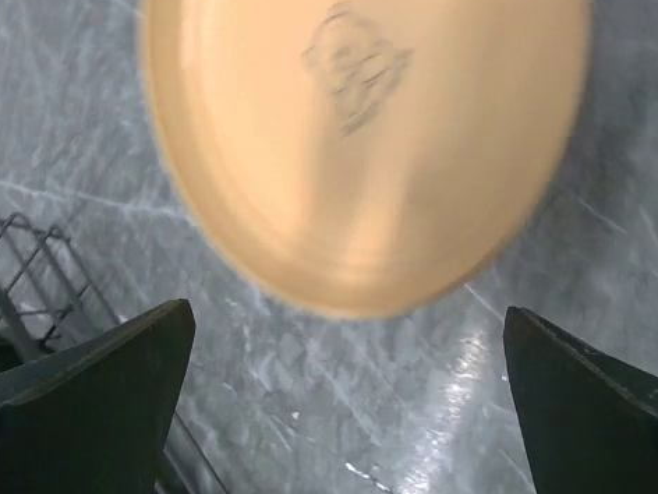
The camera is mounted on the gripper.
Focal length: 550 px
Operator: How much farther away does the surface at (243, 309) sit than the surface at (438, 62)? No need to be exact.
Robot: Depth difference is 182 millimeters.
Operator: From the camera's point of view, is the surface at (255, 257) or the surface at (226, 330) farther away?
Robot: Looks like the surface at (226, 330).
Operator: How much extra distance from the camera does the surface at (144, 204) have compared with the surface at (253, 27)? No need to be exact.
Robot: My estimate is 186 millimeters.
